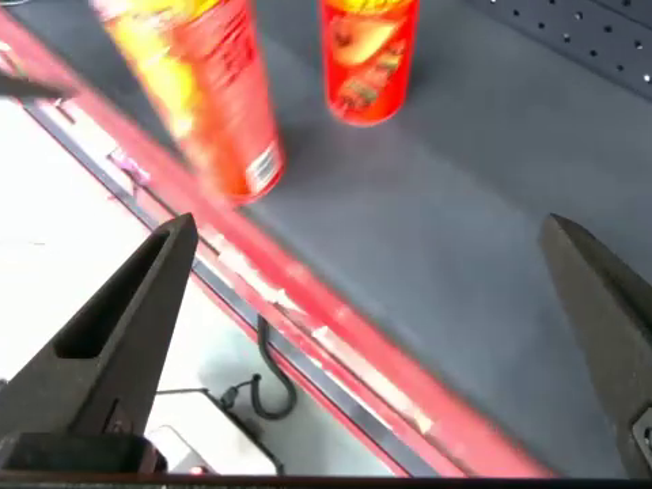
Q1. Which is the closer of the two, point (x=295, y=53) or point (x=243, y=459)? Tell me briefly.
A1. Point (x=295, y=53), by the look of it.

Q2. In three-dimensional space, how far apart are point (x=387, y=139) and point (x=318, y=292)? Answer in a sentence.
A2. It comes to 139 mm.

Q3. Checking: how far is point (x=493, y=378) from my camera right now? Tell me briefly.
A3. About 283 mm from the camera.

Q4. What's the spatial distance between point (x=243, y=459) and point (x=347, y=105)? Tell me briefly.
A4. 847 mm or so.

